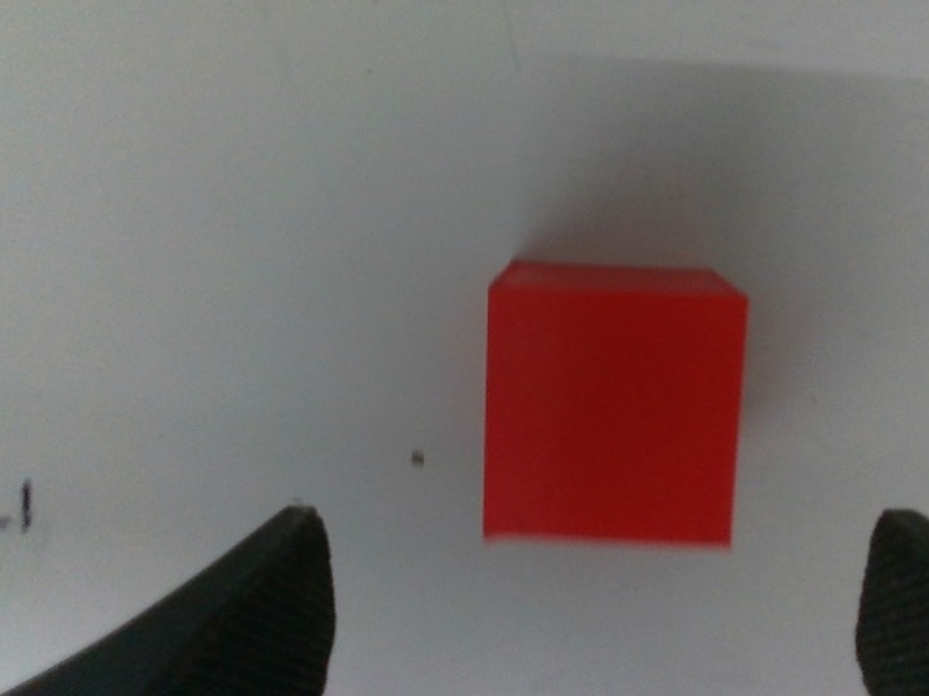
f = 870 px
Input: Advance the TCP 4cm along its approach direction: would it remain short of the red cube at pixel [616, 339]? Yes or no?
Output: yes
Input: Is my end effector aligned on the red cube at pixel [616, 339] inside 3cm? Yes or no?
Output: yes
